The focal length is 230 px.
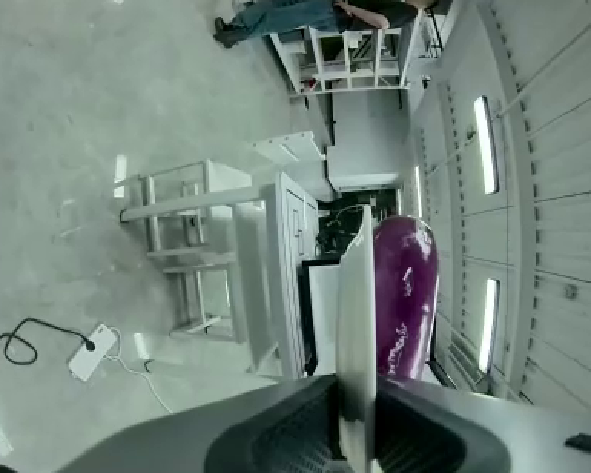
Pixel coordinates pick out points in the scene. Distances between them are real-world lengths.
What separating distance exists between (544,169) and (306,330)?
264.5cm

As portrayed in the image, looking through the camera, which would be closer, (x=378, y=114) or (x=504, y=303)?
(x=504, y=303)

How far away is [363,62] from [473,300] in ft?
14.793

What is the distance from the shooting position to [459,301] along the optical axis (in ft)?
11.720

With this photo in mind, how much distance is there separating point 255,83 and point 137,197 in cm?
208.6

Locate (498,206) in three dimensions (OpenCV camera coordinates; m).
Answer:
(2.632, -0.475, 2.345)

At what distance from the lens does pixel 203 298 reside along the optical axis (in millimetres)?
1464

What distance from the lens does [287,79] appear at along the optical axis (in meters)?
3.663

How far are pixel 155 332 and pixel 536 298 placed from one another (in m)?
3.266

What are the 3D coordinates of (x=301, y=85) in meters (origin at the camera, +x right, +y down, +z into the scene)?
(0.015, -2.732, 3.899)

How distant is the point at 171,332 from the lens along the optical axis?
1.178 meters

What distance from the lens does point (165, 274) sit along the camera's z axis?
1.215 meters

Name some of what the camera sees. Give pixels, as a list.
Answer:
- eggplant (406, 297)
- plate (353, 309)

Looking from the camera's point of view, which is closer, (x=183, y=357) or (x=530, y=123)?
(x=183, y=357)

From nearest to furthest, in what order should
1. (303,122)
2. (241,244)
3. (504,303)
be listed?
(241,244) → (504,303) → (303,122)

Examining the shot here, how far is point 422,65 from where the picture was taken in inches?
129.67

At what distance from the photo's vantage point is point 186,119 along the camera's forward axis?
144.3 centimetres

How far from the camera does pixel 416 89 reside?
4.552 metres
